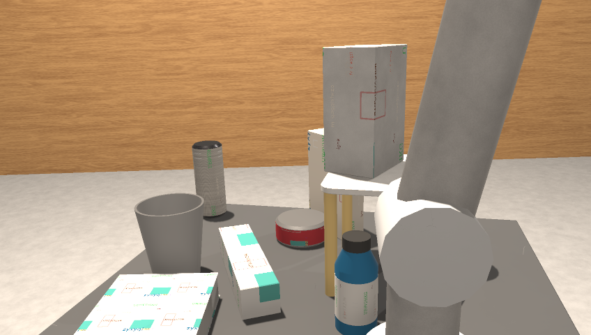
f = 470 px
<question>i need the depth for the surface at (308,317)</question>
<answer>Approximately 536 millimeters</answer>
<question>What's the camera depth reading for the box at (249,273)?</question>
<answer>Approximately 561 millimeters</answer>
<question>Determine the distance from the surface at (485,99) to the box at (249,273).</question>
<answer>Approximately 348 millimeters</answer>
<question>If you measured from the camera, how much farther would the cup at (172,232) be than the bottle at (356,285)?</question>
<answer>Approximately 107 millimeters</answer>
<question>which of the surface at (70,315) and the can at (300,227) does the camera see from farther away</question>
<answer>The can at (300,227)</answer>
